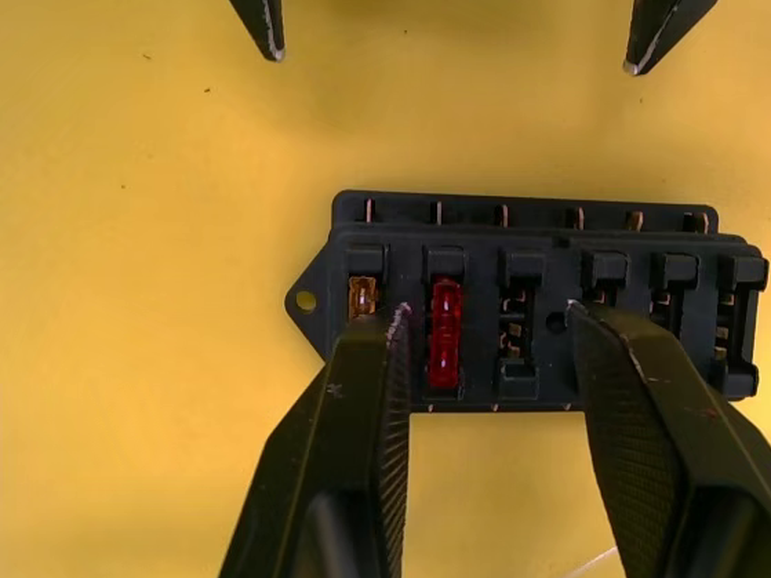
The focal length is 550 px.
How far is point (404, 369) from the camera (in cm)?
9.6
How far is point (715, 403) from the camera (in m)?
0.06
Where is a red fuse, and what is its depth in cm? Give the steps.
Location: (446, 290)
Edge pixels: (443, 388), (447, 279)
Size in the image = sqrt((447 - 443)^2 + (388 - 279)^2) = 109 px
Physical size ≈ 2.0 cm
Depth = focal length * physical size / size in the image = 550 * 2.0 / 109 = 10.1 cm
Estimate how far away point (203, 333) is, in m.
0.12
